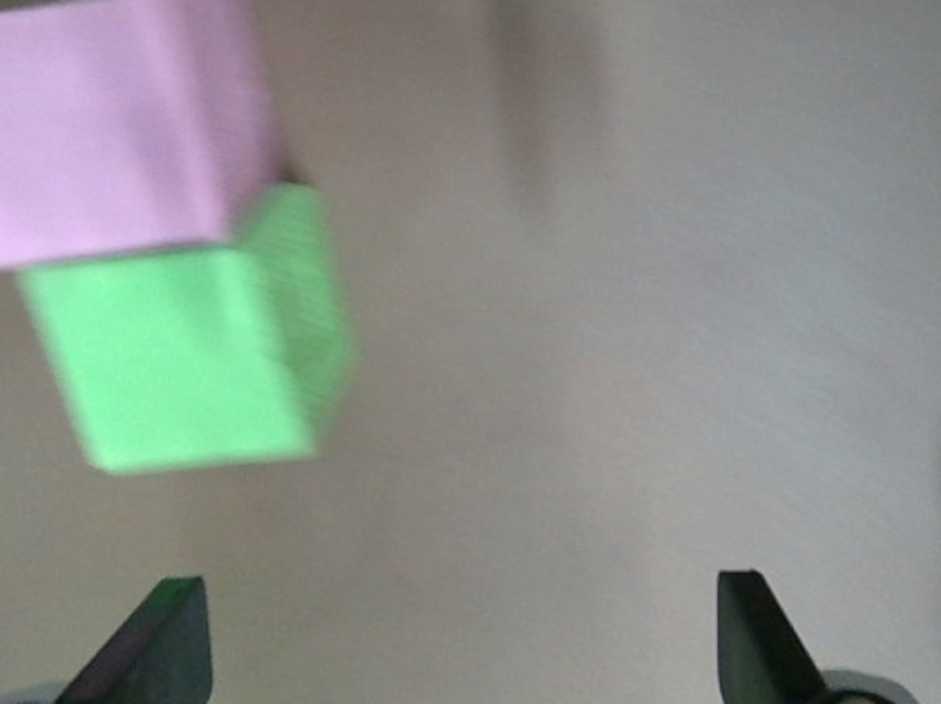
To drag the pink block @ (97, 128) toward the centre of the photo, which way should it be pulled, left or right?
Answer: right
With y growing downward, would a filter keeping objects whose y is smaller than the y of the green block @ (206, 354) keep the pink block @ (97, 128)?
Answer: yes
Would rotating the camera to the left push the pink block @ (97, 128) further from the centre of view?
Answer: no
